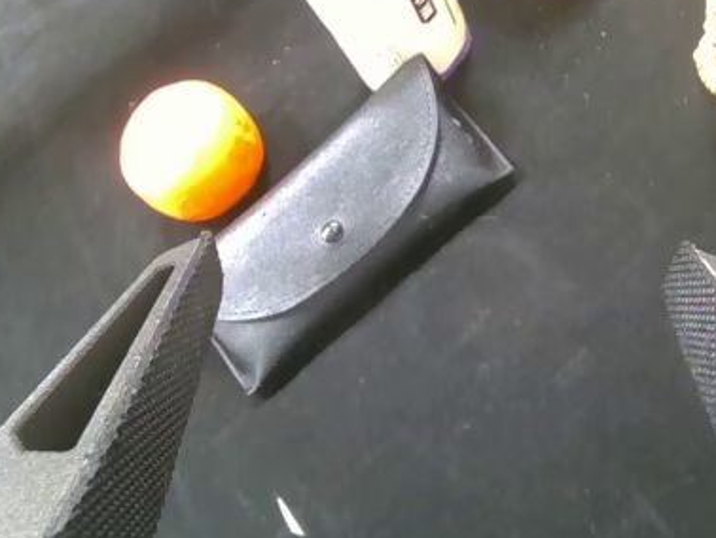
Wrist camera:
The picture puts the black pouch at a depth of twenty-seven centimetres.
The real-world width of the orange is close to seven centimetres.
